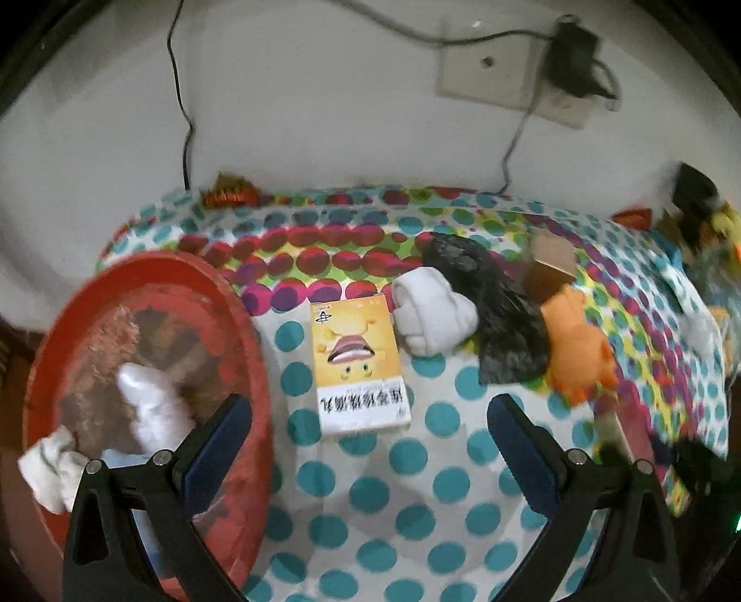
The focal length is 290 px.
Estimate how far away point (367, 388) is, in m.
0.16
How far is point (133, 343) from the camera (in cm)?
20.0
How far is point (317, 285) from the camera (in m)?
0.23
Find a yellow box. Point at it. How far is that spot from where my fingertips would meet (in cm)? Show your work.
Where the fingertips would meet: pixel (368, 388), depth: about 13.1 cm
Yellow box: pixel (361, 391), depth: about 15.5 cm
Forward = object depth - fingertip depth = 15.5 - 13.1 = 2.4 cm
Right of the fingertips: about -0.4 cm
Down from the fingertips: about 0.8 cm
Distance = sqrt(forward^2 + right^2 + down^2) = sqrt(2.4^2 + (-0.4)^2 + 0.8^2) = 2.6 cm
